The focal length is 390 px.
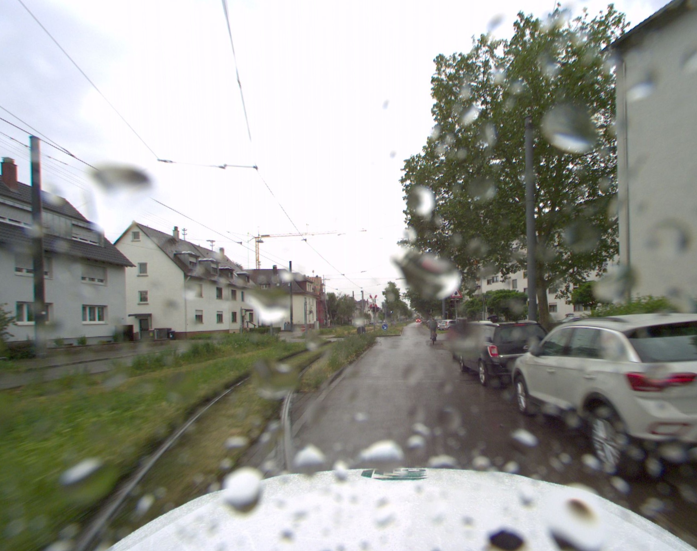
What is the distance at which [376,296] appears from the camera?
39660mm

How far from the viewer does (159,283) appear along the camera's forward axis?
4094 cm

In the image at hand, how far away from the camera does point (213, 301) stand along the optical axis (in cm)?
4642

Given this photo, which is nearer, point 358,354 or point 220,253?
point 358,354

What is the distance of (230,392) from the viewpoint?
8416 mm

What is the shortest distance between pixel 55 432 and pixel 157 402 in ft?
6.89

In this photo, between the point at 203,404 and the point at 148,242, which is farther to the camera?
the point at 148,242

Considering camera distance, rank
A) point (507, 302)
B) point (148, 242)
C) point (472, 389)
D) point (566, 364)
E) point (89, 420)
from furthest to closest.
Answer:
point (507, 302), point (148, 242), point (472, 389), point (89, 420), point (566, 364)

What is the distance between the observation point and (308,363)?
13964 mm

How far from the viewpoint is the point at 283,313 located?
239 ft

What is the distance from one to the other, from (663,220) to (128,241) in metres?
43.4

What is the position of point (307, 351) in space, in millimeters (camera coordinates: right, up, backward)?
(-1935, -3728, -19437)

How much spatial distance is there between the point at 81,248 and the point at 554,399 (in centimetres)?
3163

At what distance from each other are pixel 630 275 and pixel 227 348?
1996 centimetres

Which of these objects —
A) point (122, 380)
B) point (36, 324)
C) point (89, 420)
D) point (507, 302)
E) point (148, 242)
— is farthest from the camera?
point (507, 302)

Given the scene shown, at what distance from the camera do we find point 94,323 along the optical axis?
2935 cm

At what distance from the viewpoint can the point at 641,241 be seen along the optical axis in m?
16.9

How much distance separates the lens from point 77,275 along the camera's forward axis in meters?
28.1

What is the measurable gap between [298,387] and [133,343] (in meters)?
23.6

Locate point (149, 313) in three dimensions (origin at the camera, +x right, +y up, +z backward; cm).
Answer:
(-1932, -389, -4080)

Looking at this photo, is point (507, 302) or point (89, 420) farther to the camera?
point (507, 302)

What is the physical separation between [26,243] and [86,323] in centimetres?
672

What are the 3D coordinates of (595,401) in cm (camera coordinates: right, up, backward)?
(271, -135, -394)
